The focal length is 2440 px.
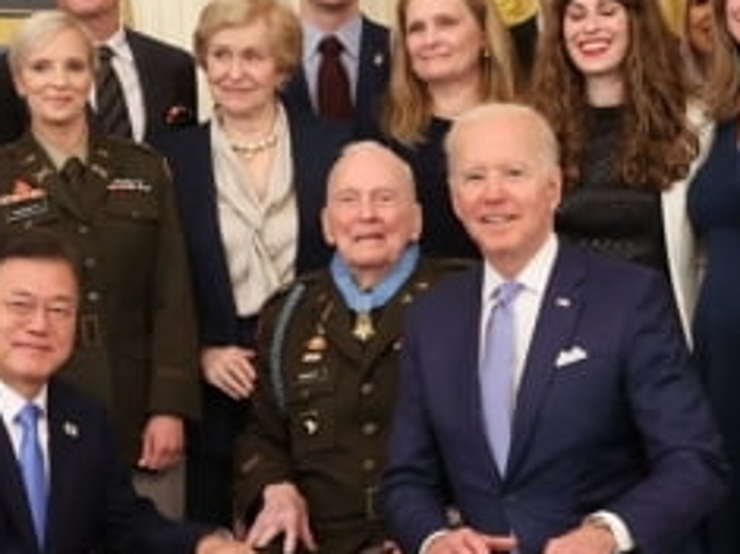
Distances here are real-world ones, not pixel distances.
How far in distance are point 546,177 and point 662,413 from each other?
42 cm

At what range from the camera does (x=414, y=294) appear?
14.0 feet

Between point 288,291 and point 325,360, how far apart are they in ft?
0.55

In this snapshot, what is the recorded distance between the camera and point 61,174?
14.5ft

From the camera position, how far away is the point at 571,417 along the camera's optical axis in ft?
12.5

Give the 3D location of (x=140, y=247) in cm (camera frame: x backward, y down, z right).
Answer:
(-443, -5, -42)

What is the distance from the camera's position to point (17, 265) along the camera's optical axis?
392 cm

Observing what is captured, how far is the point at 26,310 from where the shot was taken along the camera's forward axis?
12.9 feet

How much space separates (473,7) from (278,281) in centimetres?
62

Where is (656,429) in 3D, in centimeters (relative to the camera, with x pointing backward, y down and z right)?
(-377, 24, 44)

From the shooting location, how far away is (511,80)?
4562mm

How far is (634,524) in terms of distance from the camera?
3.68 meters

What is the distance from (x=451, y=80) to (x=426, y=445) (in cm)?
88

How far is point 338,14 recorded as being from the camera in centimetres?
491

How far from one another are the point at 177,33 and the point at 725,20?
1843mm

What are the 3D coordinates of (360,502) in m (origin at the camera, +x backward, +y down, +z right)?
(-4.24, 0.39, -0.02)

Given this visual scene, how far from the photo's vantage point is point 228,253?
15.0 ft

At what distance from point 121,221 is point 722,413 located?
1129 mm
